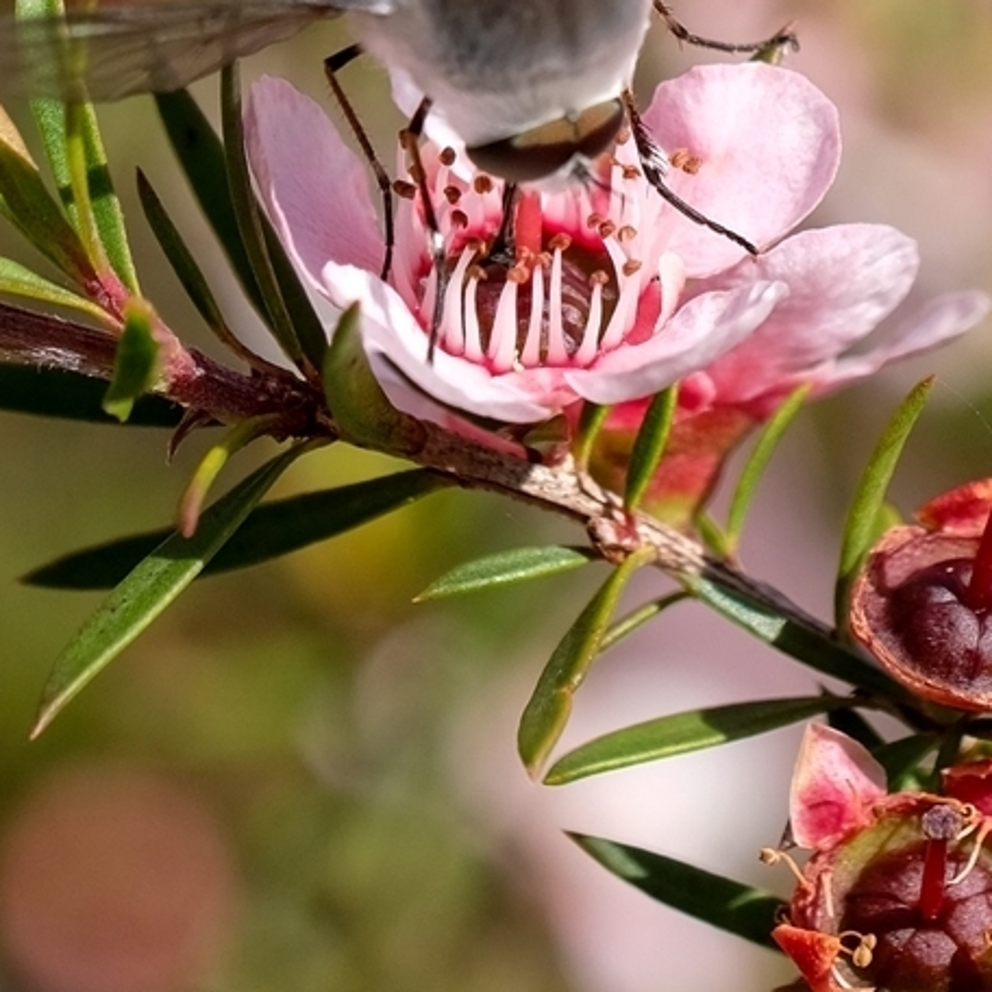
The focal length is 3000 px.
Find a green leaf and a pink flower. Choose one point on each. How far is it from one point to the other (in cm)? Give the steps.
Green leaf: at (251, 534), depth ≈ 7.5 cm
Pink flower: at (608, 259), depth ≈ 8.5 cm
Gap across the image ≈ 1.1 cm
Depth gap = 8.5 - 7.5 = 1.0 cm
Distance = √(gap across the image² + depth gap²) = √(1.1² + 1.0²) = 1.5 cm
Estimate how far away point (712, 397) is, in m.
0.08
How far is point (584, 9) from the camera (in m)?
0.08
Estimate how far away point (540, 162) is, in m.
0.08
